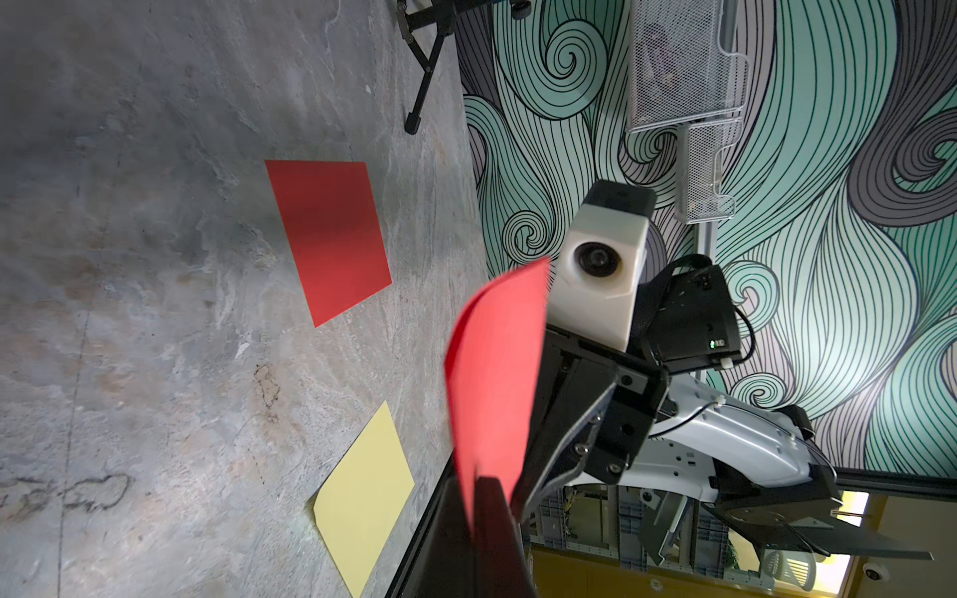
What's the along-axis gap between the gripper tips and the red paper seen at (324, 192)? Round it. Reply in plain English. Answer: Approx. 24 cm.
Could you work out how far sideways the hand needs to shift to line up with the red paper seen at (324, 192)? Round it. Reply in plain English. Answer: Maybe 13 cm to the left.
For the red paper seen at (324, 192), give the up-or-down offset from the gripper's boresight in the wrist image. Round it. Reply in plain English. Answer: Around 4 cm up, I think.
